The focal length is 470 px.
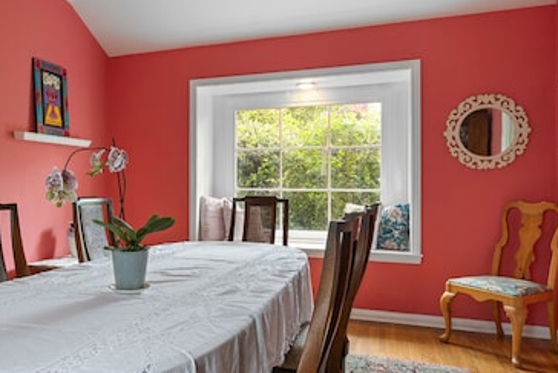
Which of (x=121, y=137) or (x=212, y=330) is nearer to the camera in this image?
(x=212, y=330)

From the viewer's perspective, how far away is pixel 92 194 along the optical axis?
423cm

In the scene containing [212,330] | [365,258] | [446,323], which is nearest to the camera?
[212,330]

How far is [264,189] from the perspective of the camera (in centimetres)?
449

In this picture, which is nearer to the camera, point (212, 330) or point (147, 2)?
point (212, 330)

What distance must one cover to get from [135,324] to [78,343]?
0.59ft

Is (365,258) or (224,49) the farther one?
(224,49)

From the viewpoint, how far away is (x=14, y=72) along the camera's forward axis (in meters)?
3.22

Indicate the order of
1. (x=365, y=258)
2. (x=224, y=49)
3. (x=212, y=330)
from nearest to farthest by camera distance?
(x=212, y=330) → (x=365, y=258) → (x=224, y=49)

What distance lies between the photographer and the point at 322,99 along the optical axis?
437cm

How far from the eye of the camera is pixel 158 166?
435 centimetres

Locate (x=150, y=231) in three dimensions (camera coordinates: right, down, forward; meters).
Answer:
(-0.42, 0.15, 1.50)

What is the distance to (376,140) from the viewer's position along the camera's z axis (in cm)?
430

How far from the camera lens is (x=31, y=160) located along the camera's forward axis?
3393mm

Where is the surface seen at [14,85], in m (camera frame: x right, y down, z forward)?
(-1.95, -0.75, 3.22)

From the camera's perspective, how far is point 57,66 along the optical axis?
12.1 ft

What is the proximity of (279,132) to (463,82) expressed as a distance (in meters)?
1.53

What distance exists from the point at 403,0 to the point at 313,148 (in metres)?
1.37

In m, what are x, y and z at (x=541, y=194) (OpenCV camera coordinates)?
(1.82, 0.06, 3.74)

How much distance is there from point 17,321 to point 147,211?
3.32 meters

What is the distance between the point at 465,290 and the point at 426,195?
2.62 feet

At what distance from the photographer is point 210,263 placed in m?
2.13

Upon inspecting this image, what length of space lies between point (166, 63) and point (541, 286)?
3.39 meters
